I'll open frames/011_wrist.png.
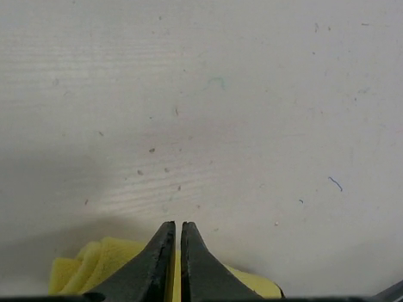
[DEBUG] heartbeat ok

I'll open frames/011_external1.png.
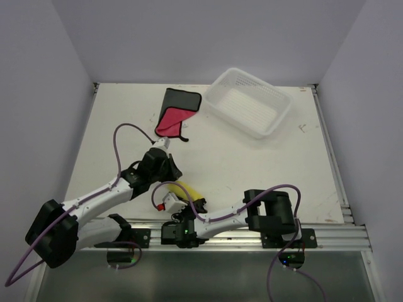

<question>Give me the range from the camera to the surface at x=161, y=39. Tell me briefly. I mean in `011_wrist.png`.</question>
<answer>Roughly 20.9 centimeters.</answer>
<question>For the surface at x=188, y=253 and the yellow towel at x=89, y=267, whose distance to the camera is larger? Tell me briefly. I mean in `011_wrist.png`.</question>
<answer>The yellow towel at x=89, y=267, I'd say.</answer>
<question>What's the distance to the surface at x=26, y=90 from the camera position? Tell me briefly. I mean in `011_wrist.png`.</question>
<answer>Roughly 17.3 centimeters from the viewpoint.</answer>
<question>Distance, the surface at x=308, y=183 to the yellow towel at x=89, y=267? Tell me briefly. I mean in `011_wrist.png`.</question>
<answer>I'd say 19.2 centimeters.</answer>
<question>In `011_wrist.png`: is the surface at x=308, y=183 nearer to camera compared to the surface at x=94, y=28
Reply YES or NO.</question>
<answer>NO</answer>
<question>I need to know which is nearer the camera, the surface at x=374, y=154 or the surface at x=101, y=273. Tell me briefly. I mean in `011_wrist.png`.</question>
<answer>The surface at x=101, y=273 is nearer the lens.</answer>
